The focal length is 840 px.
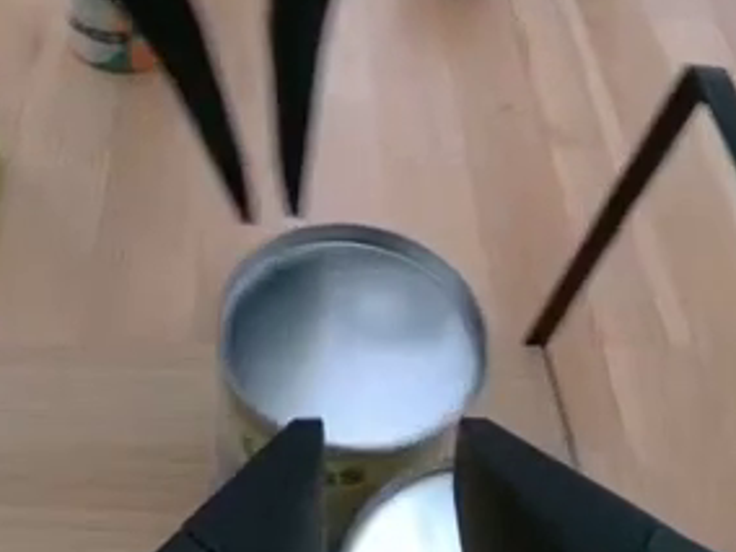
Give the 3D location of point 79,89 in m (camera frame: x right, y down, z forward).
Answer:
(-0.157, -0.101, 0.451)

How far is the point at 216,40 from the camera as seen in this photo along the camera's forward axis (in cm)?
49.2

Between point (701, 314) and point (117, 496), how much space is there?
287mm

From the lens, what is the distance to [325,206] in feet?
1.391

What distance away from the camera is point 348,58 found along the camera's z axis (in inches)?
19.60

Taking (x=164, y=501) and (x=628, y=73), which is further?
(x=628, y=73)

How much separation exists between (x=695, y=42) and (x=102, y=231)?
39.2 centimetres

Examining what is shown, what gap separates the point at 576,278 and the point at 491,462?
0.223m

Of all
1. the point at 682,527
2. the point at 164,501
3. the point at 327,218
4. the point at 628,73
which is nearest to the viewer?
the point at 164,501

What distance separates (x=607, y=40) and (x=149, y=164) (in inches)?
11.81

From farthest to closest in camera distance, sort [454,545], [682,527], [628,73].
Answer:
[628,73]
[682,527]
[454,545]

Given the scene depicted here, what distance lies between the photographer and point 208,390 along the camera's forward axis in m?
0.300

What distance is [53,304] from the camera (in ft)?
1.195

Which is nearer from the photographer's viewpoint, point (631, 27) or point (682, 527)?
point (682, 527)

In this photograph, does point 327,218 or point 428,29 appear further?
point 428,29

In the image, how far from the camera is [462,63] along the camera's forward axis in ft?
1.668

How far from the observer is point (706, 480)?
35.8 centimetres

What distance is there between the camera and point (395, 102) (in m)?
0.479

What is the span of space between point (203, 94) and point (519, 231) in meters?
0.261

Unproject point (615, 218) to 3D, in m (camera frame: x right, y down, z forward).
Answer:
(0.080, -0.018, 0.280)

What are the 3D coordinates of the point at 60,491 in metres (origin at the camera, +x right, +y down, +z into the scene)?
(-0.101, 0.071, 0.268)

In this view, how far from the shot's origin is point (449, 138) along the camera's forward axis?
1.532 feet

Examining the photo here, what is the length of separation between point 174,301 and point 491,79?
0.240 m
